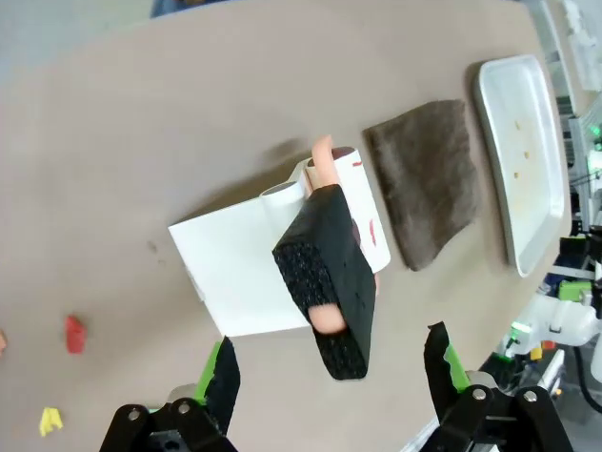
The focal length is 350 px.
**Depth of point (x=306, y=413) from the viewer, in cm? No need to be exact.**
33 cm

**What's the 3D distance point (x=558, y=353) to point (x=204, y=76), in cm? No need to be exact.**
133 cm

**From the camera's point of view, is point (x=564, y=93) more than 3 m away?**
no

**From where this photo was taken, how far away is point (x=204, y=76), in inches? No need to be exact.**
10 in

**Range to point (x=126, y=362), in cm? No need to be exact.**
24 cm

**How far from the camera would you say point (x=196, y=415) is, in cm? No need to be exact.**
8 cm

